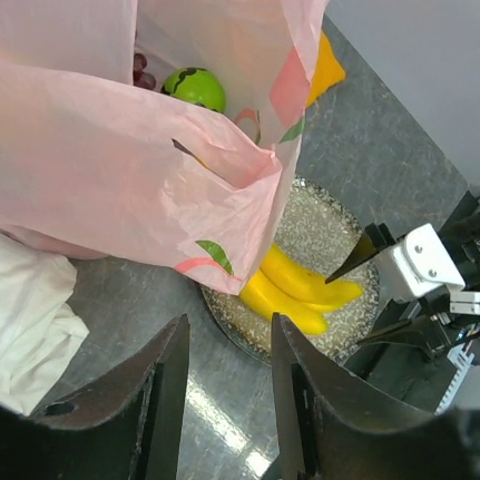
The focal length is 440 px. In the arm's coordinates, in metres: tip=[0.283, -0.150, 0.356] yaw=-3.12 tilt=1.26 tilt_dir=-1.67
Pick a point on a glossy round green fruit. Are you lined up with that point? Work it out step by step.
Glossy round green fruit: pixel (194, 87)
Where the gripper would land if lowered straight down: (111, 395)
Error right in the image ≈ 0.053 m
Error up in the image ≈ 0.347 m
Image right, in the arm's axes = (cos(yaw), sin(yaw)) = (cos(-3.12), sin(-3.12)) = (-1.000, -0.022)
Image up, in the arm's axes = (-sin(yaw), cos(yaw)) = (0.022, -1.000)
Move = error right · image right + error up · image up = 0.053 · (-1.000, -0.022) + 0.347 · (0.022, -1.000) = (-0.045, -0.348) m
Target = tip + move = (0.283, -0.150) + (-0.045, -0.348) = (0.238, -0.498) m
Length of the move = √((-0.045)² + (-0.348)²) = 0.351 m
Lined up (within 0.02 m)? 0.351 ≥ 0.02, so no
